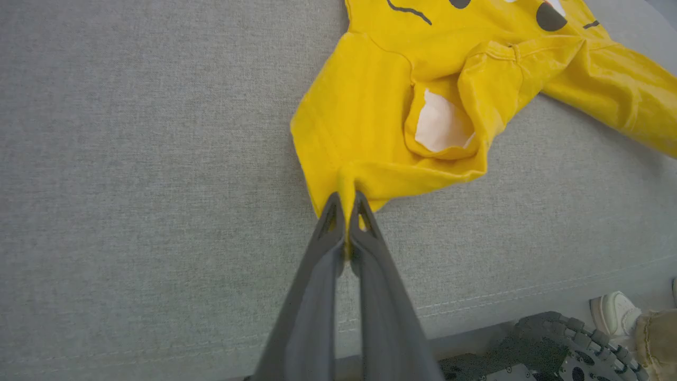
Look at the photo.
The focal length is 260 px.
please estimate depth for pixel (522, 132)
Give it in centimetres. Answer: 20.7 cm or so.
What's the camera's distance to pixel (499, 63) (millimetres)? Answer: Roughly 189 mm from the viewpoint.
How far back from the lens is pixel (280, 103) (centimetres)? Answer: It's about 16.9 cm away.
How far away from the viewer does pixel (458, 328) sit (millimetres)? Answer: The depth is 167 mm.
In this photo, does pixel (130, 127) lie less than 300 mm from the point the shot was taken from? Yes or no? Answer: Yes
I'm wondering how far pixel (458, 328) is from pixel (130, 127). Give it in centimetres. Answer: About 23.9 cm, straight-line.
